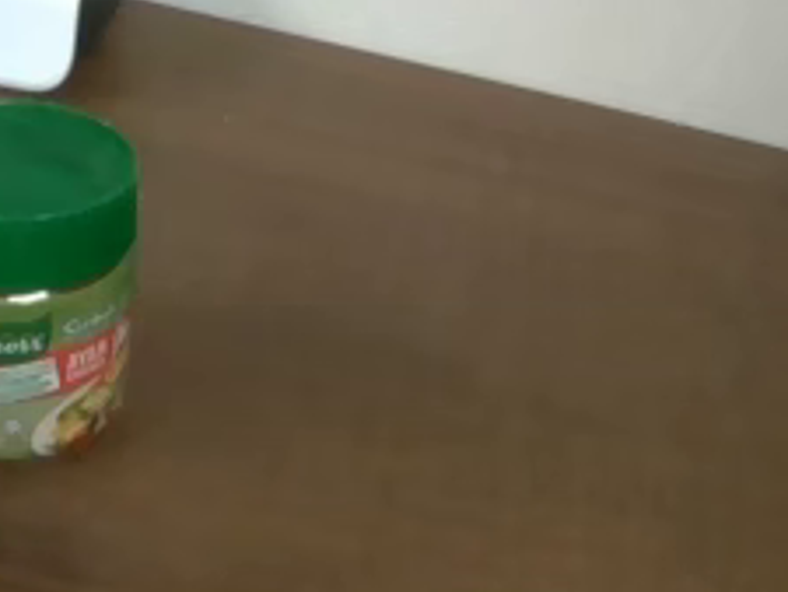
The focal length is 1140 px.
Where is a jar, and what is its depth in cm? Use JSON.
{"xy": [12, 176], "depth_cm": 30.2}
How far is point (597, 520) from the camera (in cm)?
35.3
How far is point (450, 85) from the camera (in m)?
0.62
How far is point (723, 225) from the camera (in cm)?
54.0
